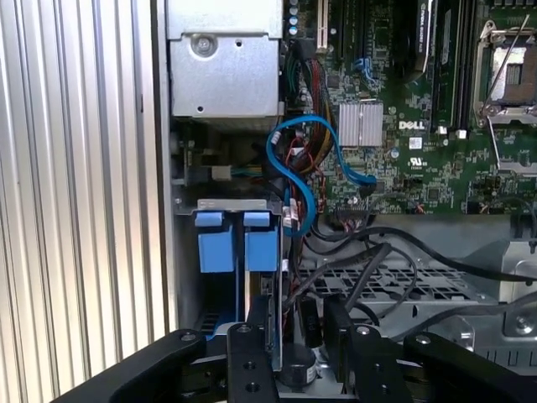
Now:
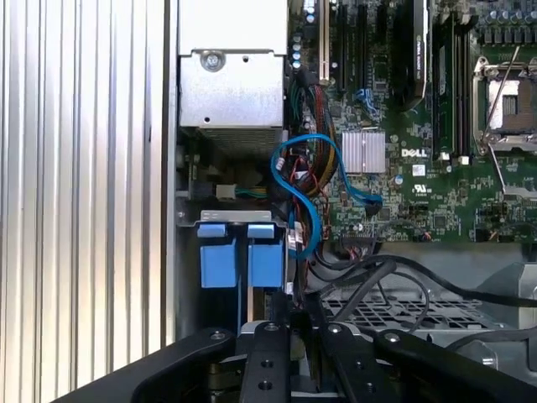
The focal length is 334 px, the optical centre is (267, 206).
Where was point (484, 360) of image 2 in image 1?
[463, 335]
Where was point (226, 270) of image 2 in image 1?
[223, 255]
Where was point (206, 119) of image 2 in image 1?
[199, 108]
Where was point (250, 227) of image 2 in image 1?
[246, 215]
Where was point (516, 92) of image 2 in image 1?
[521, 61]
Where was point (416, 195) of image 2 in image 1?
[411, 168]
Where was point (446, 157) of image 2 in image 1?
[444, 131]
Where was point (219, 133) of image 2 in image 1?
[213, 119]
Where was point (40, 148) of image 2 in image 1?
[30, 121]
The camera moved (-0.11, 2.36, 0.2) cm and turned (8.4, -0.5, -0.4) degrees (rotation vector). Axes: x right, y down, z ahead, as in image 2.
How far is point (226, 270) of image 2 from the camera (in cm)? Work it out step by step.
Same point in image 1: (223, 255)
Lens distortion: small
Corrected for the turn = (223, 255) rotated by (-8.4, 0.5, 0.4) degrees = (224, 306)
Disparity in y = 306 − 270 = 36 px
Pixels from centre = 306 − 206 = 100 px
Depth = (focal length × move down − pixels from centre × move ahead) ÷ disparity = (334 × 2.36 − 100 × 0.2) ÷ 36 = (788.24 − 20) ÷ 36 = 768.24 ÷ 36 = 21.3 cm
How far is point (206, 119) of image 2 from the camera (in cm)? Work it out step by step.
Same point in image 1: (199, 108)
Lens distortion: small
Corrected for the turn = (199, 108) rotated by (-8.4, 0.5, 0.4) degrees = (205, 159)
Disparity in y = 159 − 119 = 40 px
Pixels from centre = 159 − 206 = -47 px
Depth = (focal length × move down − pixels from centre × move ahead) ÷ disparity = (334 × 2.36 − (-47) × 0.2) ÷ 40 = (788.24 − (-9.4)) ÷ 40 = 797.64 ÷ 40 = 19.9 cm
